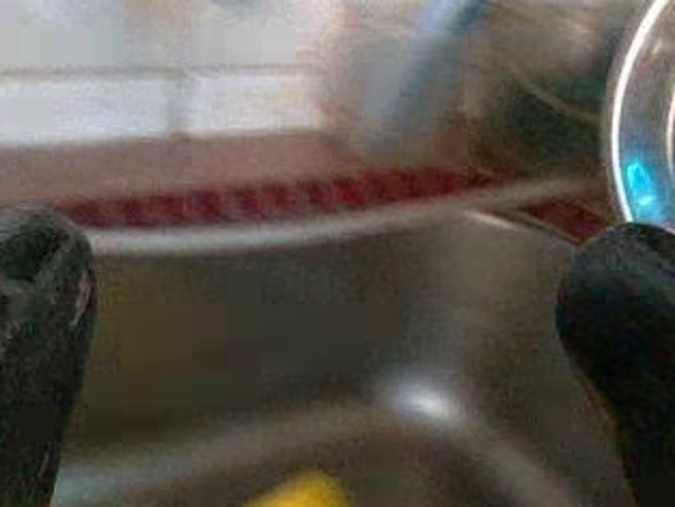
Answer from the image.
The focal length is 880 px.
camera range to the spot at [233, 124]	471 mm
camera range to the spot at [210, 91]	455 mm
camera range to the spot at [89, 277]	97 mm
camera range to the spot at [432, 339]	485 mm
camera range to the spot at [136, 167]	419 mm
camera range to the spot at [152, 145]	443 mm
